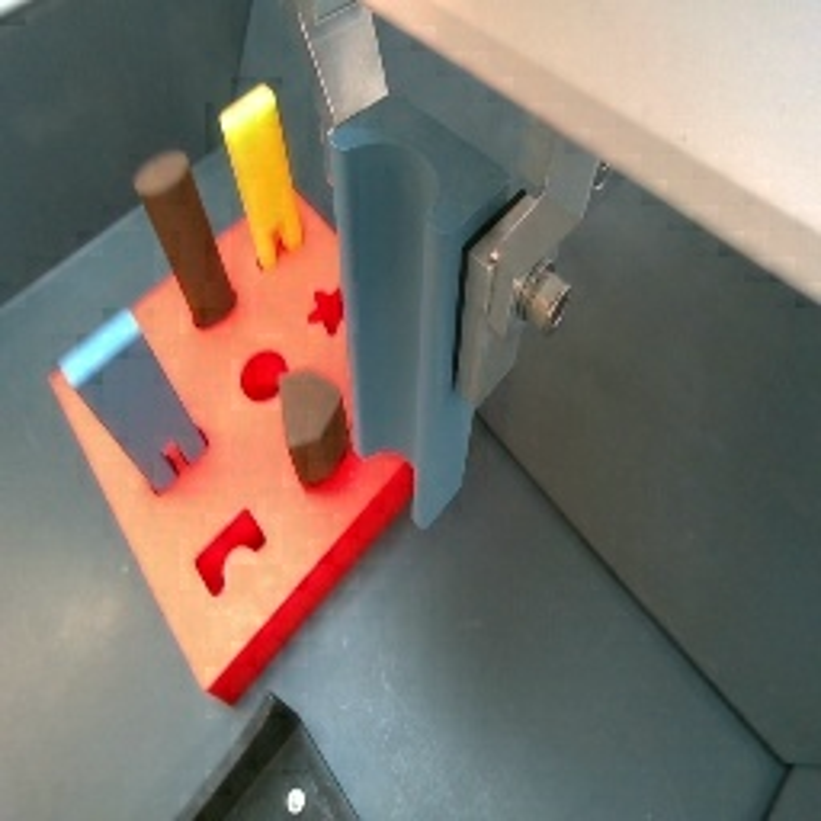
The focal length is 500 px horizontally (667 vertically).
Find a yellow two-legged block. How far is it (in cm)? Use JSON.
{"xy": [251, 129], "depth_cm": 34.0}
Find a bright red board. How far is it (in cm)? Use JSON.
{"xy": [312, 537], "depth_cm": 32.1}
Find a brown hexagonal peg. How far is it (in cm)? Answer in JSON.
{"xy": [315, 418], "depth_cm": 29.8}
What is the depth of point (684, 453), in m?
0.316
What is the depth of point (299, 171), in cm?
49.8
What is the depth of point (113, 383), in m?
0.269
